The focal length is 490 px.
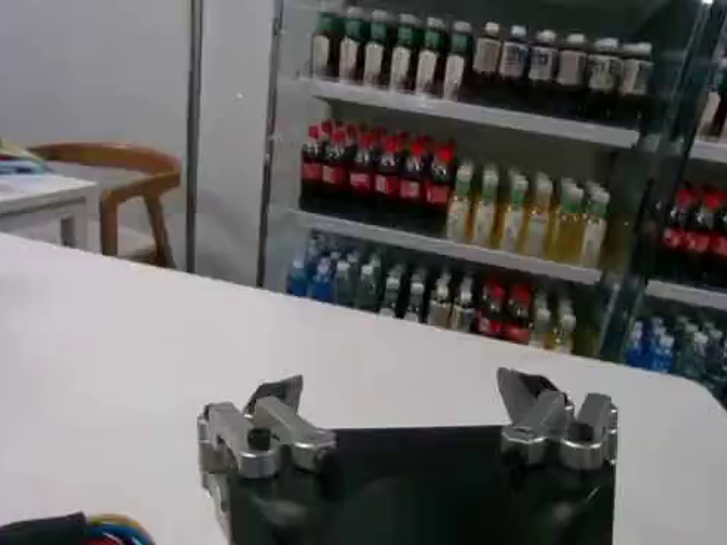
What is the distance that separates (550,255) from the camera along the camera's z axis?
1296mm

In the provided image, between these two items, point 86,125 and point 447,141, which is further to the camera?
point 86,125

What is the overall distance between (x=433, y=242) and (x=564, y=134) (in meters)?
0.43

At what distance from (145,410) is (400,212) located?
3.441 ft

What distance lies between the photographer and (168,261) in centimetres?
173.8

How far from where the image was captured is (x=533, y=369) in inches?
22.70

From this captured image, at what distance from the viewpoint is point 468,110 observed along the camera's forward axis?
1.22 m

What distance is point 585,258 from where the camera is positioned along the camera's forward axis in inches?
49.86

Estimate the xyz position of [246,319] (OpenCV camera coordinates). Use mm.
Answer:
(-142, 57, 608)

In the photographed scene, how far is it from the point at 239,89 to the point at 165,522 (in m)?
1.89

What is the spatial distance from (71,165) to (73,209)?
3.493 feet

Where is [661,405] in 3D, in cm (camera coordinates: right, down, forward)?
(34.0, 15.1, 53.4)

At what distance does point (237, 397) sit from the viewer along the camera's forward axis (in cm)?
45.5

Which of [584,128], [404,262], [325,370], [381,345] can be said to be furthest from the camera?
[404,262]

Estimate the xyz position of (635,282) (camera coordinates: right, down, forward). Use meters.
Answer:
(0.665, 0.023, 1.154)

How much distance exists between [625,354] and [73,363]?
120.2cm

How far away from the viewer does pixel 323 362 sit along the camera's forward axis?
21.03 inches

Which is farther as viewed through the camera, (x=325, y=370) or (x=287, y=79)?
(x=287, y=79)

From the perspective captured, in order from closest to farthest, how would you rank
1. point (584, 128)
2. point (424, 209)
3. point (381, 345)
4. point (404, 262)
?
1. point (381, 345)
2. point (584, 128)
3. point (424, 209)
4. point (404, 262)

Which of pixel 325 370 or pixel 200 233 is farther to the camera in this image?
pixel 200 233

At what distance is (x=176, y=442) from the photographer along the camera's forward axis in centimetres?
39.2

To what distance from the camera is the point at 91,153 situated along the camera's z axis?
186.3cm

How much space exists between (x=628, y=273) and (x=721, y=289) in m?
0.28
